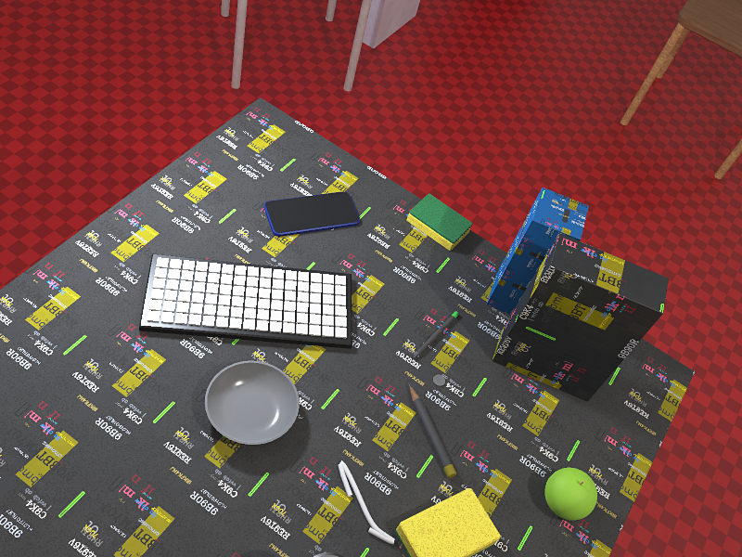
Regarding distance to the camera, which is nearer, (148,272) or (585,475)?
(585,475)

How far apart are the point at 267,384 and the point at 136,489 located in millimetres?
218

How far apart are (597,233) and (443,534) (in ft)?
5.74

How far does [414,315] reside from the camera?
1.24m

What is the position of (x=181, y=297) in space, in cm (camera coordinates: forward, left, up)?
(115.5, 27.2, -2.7)

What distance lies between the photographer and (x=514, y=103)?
288.4 centimetres

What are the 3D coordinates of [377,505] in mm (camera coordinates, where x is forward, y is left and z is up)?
(1045, -9, -294)

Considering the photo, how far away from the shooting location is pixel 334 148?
142.5 cm

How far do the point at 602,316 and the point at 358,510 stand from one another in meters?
0.41

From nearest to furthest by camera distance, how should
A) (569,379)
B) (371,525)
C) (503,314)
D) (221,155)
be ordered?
(371,525), (569,379), (503,314), (221,155)

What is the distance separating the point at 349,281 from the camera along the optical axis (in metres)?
1.24

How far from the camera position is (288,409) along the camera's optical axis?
3.561 ft

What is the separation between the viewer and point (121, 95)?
8.264 ft

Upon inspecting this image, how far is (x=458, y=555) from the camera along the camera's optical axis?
996 millimetres

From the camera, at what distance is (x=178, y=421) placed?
1.06 metres

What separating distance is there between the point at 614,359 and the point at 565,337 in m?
0.07

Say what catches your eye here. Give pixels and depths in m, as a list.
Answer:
- box [580, 317]: 1.081 m
- marker [432, 434]: 1.108 m

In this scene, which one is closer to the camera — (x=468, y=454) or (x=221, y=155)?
(x=468, y=454)
